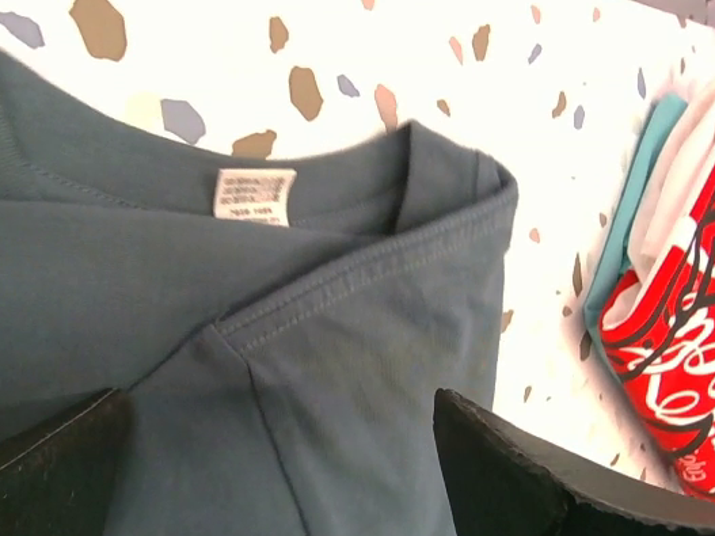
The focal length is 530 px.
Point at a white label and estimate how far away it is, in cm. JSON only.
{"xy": [251, 194], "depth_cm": 17.2}
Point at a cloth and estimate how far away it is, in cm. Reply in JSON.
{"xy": [613, 262], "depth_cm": 32.1}
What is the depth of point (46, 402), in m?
0.135
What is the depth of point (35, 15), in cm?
13.5
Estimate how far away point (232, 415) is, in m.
0.163
